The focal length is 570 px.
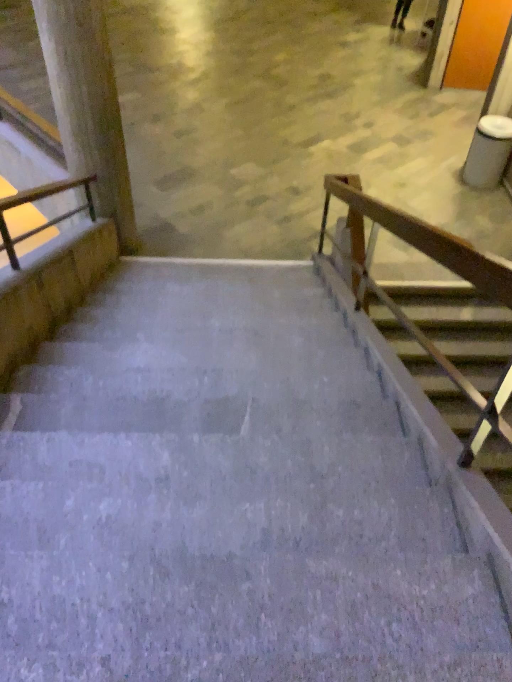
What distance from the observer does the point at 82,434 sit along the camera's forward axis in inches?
91.6

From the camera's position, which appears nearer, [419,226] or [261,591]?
[261,591]

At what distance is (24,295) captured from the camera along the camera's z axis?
10.1 ft

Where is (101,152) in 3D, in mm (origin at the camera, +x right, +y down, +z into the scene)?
(-1314, -1558, 4840)

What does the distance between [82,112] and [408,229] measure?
326cm

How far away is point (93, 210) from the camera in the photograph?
189 inches

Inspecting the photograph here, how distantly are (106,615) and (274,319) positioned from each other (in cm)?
238

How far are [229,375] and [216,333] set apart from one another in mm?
565

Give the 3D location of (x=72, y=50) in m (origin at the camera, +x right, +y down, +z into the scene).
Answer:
(-1.42, -2.20, 4.39)

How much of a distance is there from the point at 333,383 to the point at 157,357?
3.14ft

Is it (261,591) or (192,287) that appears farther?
(192,287)

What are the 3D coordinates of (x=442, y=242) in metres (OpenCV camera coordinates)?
(0.73, -0.35, 2.19)

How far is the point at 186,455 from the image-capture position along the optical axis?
219 centimetres

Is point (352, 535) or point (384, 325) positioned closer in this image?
point (352, 535)

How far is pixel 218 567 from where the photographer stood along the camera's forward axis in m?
1.65

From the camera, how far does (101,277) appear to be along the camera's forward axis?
15.0ft

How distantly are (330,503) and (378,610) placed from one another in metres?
0.44

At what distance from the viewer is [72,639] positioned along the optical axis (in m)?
1.39

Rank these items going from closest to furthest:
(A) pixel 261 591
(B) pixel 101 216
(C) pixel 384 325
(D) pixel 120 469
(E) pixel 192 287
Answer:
(A) pixel 261 591
(D) pixel 120 469
(C) pixel 384 325
(E) pixel 192 287
(B) pixel 101 216

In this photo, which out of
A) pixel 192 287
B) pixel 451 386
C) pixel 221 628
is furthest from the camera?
pixel 192 287

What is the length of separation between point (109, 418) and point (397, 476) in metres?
1.24

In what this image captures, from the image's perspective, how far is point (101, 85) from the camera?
463cm

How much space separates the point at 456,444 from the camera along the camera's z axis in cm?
210
